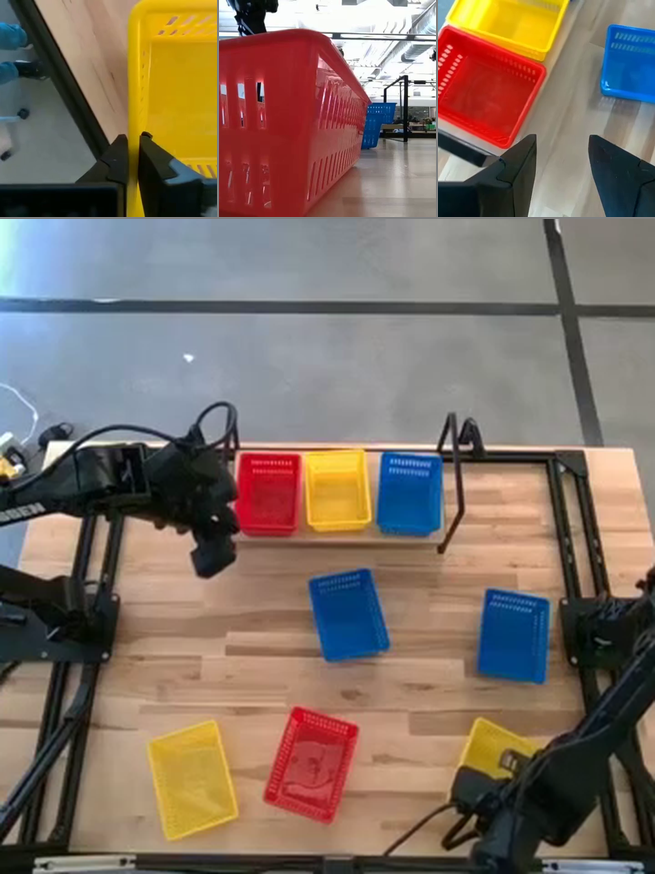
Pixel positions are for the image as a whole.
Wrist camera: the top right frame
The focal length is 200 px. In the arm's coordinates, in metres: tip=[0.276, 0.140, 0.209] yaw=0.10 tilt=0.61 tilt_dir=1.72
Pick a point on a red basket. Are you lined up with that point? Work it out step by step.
Red basket: pixel (474, 84)
Spot straight below the gripper: (560, 155)
Gap right in the image ≈ -0.135 m
Gap up in the image ≈ 0.110 m
Image right, in the arm's axes = (cos(yaw), sin(yaw)) = (cos(0.10), sin(0.10)) = (0.995, 0.100)
Image up, in the arm's axes = (-sin(yaw), cos(yaw)) = (-0.100, 0.995)
Move = gap right · image right + gap up · image up = -0.135 · (0.995, 0.100) + 0.110 · (-0.100, 0.995) = (-0.145, 0.096) m
New position = tip + move = (0.276, 0.140) + (-0.145, 0.096) = (0.131, 0.236) m
Distance to move = √((-0.145)² + 0.096²) = 0.174 m
Lined up (within 0.02 m)? 0.174 ≥ 0.02, so no
